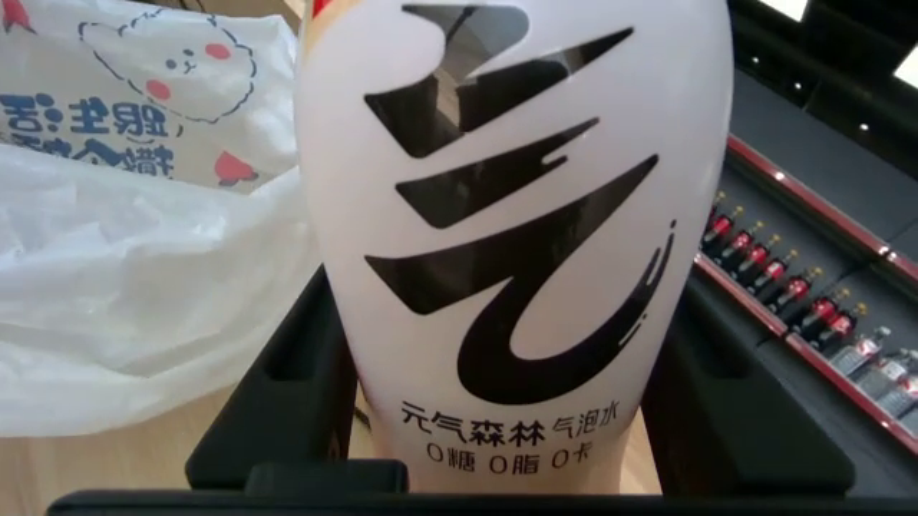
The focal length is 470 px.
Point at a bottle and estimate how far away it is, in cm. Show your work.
Location: (855, 353)
Opposite edges: (837, 369), (888, 330)
Span in pixels = sqrt((888 - 837)^2 + (369 - 330)^2) = 64 px
Actual span ≈ 18.6 cm
Depth = focal length * actual span / span in pixels = 470 * 18.6 / 64 = 136.6 cm
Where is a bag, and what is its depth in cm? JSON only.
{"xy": [158, 267], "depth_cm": 14.9}
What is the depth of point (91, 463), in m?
0.19
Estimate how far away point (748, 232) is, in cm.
158.7
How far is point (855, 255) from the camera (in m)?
1.46
